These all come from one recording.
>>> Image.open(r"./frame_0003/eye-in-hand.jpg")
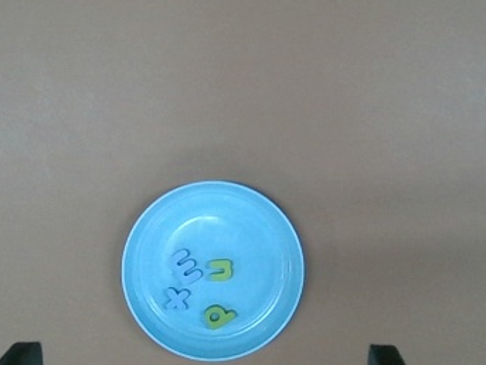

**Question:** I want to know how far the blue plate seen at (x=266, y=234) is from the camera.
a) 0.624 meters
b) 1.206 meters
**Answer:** a)

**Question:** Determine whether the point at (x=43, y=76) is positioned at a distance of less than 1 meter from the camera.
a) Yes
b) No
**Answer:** a)

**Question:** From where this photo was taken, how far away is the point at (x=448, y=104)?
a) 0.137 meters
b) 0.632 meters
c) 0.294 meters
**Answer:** b)

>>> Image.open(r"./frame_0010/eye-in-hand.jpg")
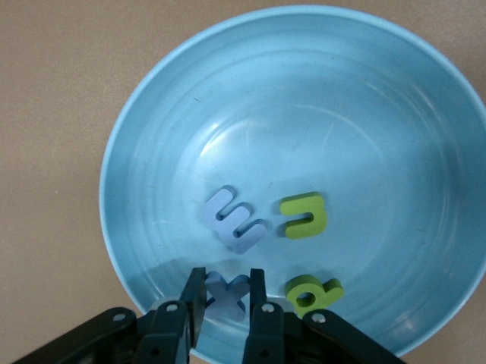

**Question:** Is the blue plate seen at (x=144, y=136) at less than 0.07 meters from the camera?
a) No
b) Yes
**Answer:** a)

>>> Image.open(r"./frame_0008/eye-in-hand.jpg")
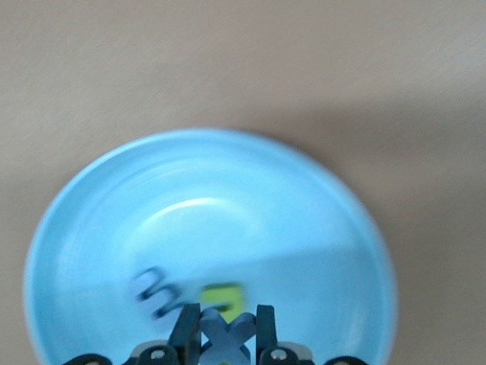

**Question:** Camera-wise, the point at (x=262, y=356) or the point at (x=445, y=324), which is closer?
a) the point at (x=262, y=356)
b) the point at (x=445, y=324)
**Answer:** a)

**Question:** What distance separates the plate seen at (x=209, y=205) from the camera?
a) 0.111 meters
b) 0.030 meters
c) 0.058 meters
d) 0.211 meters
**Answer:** d)

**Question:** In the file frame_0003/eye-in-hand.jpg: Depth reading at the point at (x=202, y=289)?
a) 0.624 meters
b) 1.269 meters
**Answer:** a)

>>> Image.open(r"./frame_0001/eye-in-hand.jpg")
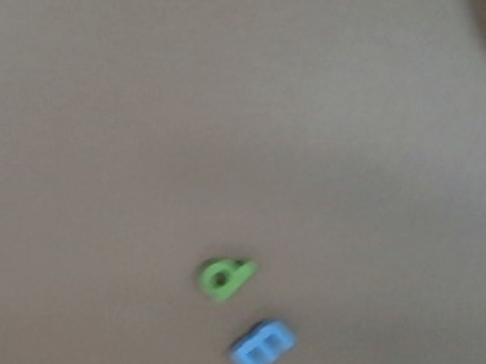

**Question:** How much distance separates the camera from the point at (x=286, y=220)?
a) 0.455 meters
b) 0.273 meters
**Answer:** a)

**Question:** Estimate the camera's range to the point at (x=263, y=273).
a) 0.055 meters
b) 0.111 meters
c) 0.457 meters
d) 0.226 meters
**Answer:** c)

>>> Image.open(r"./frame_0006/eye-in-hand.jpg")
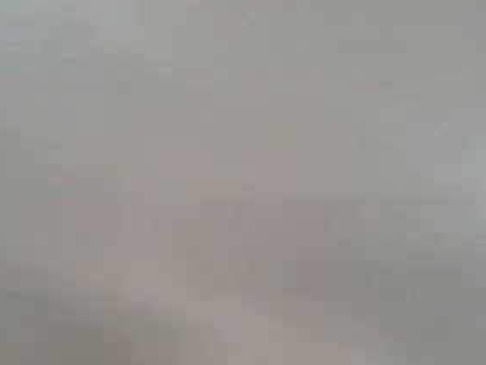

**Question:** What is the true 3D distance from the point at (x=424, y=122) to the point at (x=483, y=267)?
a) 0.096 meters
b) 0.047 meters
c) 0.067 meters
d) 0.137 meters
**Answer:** b)

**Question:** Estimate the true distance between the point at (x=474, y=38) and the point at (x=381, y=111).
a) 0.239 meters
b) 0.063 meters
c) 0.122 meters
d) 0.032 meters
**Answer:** d)

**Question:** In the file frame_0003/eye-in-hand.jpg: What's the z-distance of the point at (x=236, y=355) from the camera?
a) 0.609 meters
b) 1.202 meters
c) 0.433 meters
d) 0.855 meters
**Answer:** a)

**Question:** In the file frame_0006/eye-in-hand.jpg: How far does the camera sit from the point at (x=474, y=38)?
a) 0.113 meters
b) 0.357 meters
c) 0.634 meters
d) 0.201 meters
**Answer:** d)

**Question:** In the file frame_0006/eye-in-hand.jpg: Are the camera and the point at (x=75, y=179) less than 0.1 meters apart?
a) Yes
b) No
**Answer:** b)

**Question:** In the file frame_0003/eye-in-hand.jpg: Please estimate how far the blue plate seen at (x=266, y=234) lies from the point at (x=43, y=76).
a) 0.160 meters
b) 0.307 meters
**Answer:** b)

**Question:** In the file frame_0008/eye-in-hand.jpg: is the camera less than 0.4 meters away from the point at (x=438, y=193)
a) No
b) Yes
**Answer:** b)

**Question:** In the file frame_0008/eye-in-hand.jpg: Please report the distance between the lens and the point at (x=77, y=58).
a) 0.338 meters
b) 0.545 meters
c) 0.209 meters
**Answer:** c)

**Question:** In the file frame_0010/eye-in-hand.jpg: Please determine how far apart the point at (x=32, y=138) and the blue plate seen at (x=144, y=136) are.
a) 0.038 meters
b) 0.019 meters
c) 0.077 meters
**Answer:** c)

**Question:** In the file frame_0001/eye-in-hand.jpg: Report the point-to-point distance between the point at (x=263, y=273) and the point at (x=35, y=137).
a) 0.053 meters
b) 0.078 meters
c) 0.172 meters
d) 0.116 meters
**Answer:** c)

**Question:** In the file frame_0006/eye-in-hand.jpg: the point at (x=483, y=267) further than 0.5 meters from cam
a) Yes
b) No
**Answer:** b)

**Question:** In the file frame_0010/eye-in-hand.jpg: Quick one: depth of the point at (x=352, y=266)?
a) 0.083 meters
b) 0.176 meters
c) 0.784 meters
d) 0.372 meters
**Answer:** b)

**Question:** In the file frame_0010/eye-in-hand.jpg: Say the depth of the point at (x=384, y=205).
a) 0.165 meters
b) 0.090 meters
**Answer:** a)

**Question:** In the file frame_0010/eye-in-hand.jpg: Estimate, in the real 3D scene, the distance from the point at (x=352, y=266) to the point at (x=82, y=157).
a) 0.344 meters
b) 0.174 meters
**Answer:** b)

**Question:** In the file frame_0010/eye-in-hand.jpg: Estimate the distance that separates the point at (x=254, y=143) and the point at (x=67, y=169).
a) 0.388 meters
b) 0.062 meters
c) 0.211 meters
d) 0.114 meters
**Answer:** d)

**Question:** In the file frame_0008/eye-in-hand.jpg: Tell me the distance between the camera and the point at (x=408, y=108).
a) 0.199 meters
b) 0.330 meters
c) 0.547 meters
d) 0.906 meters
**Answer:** a)

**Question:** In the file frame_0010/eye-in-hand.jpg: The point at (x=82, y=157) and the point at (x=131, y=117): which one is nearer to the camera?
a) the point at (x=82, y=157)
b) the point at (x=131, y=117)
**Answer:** b)

